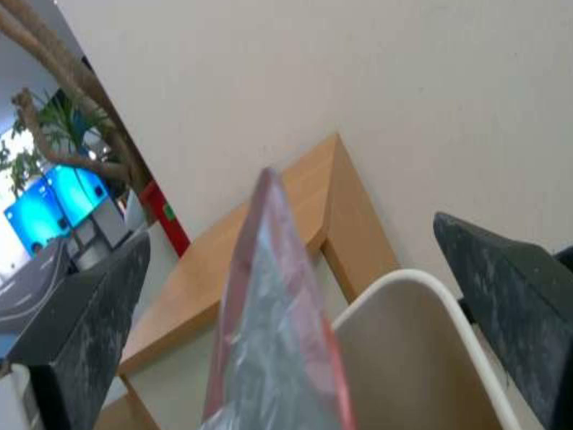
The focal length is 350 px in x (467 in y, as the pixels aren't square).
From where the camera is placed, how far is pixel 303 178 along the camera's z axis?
0.62 metres

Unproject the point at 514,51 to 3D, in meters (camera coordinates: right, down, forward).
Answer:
(0.396, -0.214, 0.631)

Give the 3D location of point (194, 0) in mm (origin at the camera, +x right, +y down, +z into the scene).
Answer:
(-184, -321, 690)

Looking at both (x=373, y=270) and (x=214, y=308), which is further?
(x=373, y=270)

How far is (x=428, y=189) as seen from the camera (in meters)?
0.73

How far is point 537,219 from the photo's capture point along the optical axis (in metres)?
0.72

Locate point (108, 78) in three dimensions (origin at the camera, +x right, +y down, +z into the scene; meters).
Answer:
(-0.404, -0.232, 0.775)

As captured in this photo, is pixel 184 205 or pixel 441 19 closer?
pixel 441 19

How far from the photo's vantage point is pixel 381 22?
649 mm

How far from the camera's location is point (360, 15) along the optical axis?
0.65 m

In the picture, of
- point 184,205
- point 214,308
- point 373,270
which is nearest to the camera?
point 214,308

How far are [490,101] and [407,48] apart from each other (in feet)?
0.55

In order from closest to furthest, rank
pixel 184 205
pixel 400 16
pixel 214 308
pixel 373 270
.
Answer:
pixel 214 308
pixel 373 270
pixel 400 16
pixel 184 205

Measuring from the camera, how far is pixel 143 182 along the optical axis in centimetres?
127.4

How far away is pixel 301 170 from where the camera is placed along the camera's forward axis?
66.3 centimetres

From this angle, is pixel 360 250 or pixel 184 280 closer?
pixel 360 250

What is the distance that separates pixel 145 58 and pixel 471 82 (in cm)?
65.0

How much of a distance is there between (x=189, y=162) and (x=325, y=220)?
1.551ft

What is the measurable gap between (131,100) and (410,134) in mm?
604

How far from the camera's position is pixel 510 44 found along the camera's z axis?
62.8cm

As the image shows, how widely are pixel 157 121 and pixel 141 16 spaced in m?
0.17

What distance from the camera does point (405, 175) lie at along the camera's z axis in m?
0.73

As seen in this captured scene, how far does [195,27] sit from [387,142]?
42.6cm
